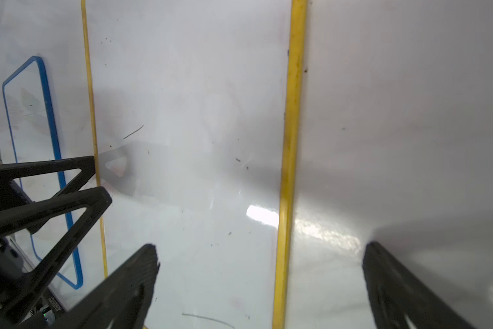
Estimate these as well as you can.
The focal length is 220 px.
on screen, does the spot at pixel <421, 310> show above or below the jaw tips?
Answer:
In the picture, the spot at pixel <421, 310> is below the jaw tips.
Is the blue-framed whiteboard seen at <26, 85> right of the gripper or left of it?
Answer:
The side of the gripper that the blue-framed whiteboard seen at <26, 85> is on is the left.
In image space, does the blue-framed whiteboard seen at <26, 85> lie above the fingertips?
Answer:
Yes.
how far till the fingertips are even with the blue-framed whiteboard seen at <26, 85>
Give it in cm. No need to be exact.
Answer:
Along where the gripper points, the separation between its tips and the blue-framed whiteboard seen at <26, 85> is 26cm.
